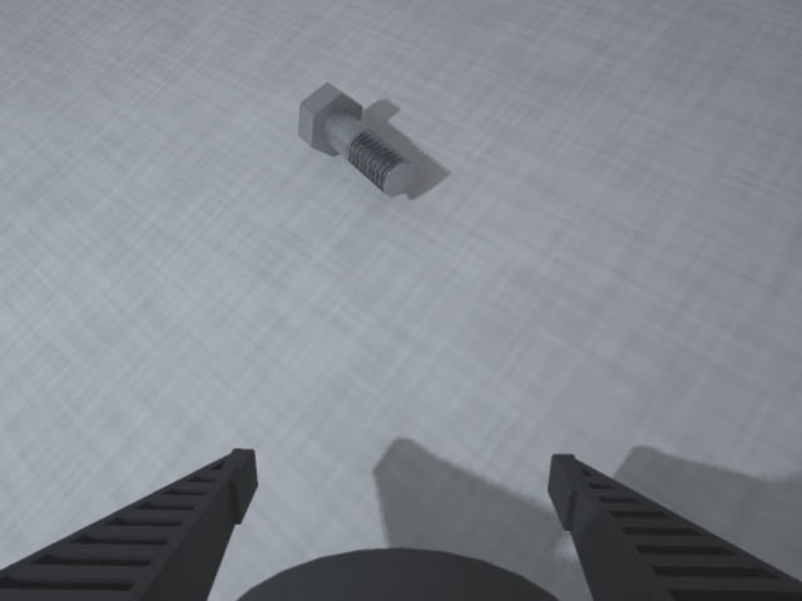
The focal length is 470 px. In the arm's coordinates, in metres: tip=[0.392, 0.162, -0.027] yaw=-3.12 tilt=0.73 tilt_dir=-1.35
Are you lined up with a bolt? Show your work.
Bolt: at (352, 139)
Spot straight below the gripper: (420, 477)
Error right in the image ≈ -0.030 m
Error up in the image ≈ 0.154 m
Image right, in the arm's axes = (cos(yaw), sin(yaw)) = (cos(-3.12), sin(-3.12)) = (-1.000, -0.022)
Image up, in the arm's axes = (-sin(yaw), cos(yaw)) = (0.022, -1.000)
Move = error right × image right + error up × image up = -0.030 × (-1.000, -0.022) + 0.154 × (0.022, -1.000) = (0.033, -0.153) m
Target = tip + move = (0.392, 0.162) + (0.033, -0.153) = (0.425, 0.009) m
Distance to move = √(0.033² + (-0.153)²) = 0.157 m
Lined up (within 0.02 m)? 0.157 ≥ 0.02, so no
